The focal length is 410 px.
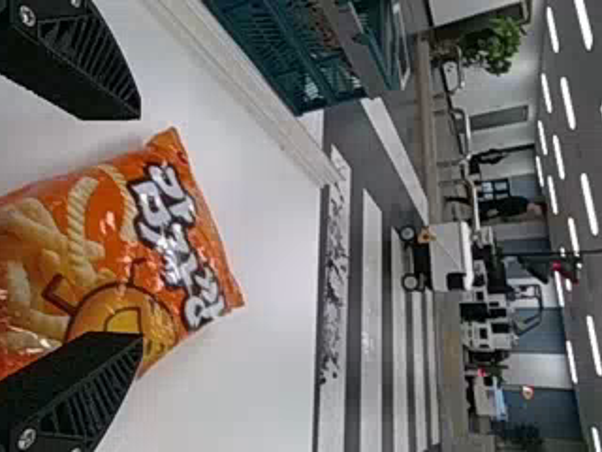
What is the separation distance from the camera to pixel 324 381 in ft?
8.050

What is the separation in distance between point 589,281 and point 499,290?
1755 mm

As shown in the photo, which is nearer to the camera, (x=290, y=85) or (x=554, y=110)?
(x=290, y=85)

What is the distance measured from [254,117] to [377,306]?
10.664 ft

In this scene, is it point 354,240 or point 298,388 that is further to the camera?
point 354,240

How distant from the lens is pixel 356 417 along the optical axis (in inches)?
112.81

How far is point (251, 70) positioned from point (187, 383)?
1.131 ft

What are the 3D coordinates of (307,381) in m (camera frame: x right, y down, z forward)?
(0.009, 0.225, 0.592)

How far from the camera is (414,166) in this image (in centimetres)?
620.5

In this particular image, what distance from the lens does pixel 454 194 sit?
7.987 meters

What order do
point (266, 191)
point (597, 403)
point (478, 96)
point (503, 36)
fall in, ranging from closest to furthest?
point (266, 191) → point (503, 36) → point (597, 403) → point (478, 96)

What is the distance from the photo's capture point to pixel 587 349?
9858mm

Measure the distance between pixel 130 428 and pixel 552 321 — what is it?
1560.4 centimetres

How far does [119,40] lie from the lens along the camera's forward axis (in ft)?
1.146

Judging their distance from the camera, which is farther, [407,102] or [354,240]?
[407,102]

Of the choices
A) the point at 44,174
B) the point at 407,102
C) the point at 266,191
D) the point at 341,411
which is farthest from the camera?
the point at 407,102

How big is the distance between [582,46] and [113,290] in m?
9.162

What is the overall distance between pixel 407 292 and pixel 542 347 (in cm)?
1111.6

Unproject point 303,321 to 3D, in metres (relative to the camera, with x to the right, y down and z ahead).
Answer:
(0.003, 0.140, 0.601)

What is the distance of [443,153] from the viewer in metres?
8.228

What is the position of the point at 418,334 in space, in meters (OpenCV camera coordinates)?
(1.447, 1.339, 5.080)

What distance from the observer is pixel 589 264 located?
8.563 m

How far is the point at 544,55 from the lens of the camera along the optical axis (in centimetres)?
1040.7
